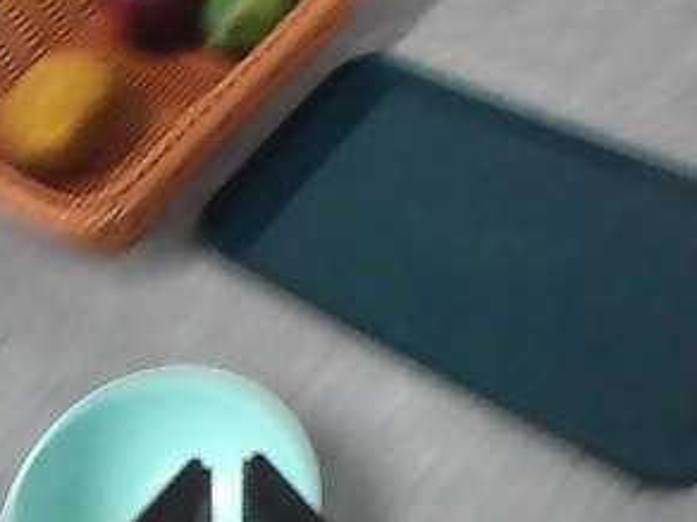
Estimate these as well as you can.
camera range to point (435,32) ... 63.6 centimetres
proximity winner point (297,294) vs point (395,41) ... point (297,294)
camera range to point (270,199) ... 55.9 centimetres
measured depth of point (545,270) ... 52.0 centimetres
